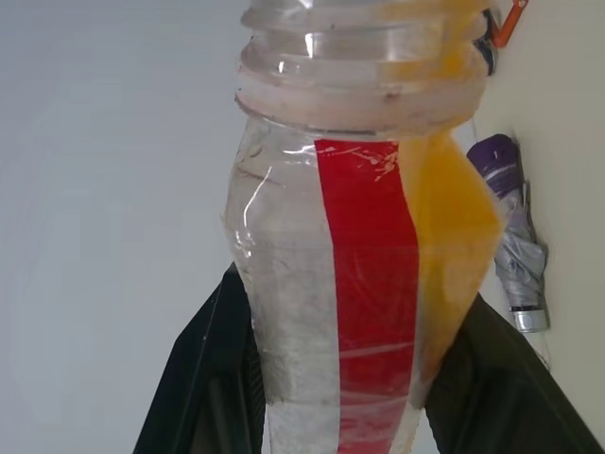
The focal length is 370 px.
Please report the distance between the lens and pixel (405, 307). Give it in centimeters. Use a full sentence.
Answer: Seen from the camera, pixel (405, 307) lies at a depth of 6.1 cm.
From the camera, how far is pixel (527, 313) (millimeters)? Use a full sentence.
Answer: Looking through the camera, pixel (527, 313) is about 420 mm away.
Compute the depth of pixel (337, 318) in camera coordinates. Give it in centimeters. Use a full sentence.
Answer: The distance between the lens and pixel (337, 318) is 6.3 cm.
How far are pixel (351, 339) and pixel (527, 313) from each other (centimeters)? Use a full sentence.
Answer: In the real scene, pixel (351, 339) and pixel (527, 313) are separated by 43.8 cm, point to point.
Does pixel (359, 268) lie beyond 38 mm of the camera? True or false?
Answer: True
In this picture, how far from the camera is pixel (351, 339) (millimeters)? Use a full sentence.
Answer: From where the picture was taken, pixel (351, 339) is about 64 mm away.
